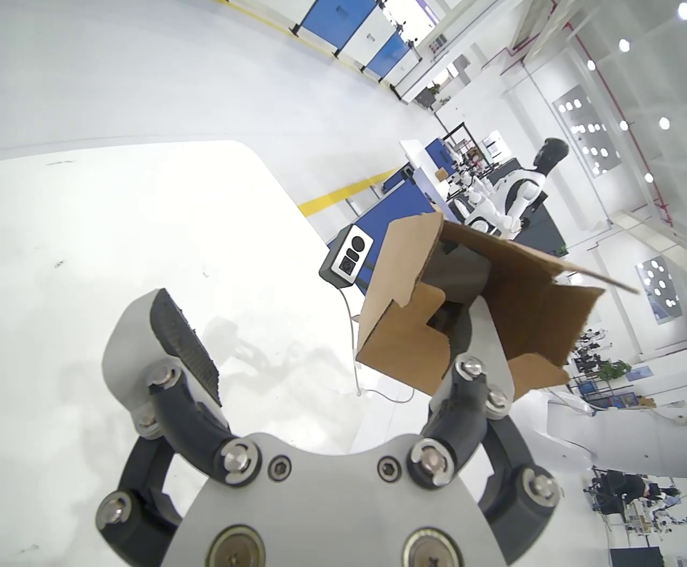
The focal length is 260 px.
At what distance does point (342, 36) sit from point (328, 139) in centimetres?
259.1

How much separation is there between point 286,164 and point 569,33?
6685 millimetres

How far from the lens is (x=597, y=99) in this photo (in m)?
4.371

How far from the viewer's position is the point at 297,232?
0.558 m

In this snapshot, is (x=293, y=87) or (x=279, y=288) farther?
(x=293, y=87)

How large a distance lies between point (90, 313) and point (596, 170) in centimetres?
753.8

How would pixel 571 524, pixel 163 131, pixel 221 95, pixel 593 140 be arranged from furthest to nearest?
pixel 593 140 > pixel 571 524 > pixel 221 95 > pixel 163 131

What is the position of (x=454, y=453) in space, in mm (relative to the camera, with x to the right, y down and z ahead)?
(29, 40, 60)

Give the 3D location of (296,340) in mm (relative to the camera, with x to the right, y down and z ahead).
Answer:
(-66, 84, 436)

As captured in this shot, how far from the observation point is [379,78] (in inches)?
199.14

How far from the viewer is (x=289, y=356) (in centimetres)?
41.4

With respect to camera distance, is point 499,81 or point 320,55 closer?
point 320,55

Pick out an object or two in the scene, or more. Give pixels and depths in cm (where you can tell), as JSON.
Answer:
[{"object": "brown corrugated cardboard carton", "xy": [500, 301]}, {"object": "bare white tabletop", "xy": [107, 241], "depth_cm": 30.2}]

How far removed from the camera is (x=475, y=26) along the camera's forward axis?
4263mm

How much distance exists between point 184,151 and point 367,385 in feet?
1.805

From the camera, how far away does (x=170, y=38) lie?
1619 mm

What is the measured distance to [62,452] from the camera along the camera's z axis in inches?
8.01

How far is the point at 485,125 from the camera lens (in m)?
5.407
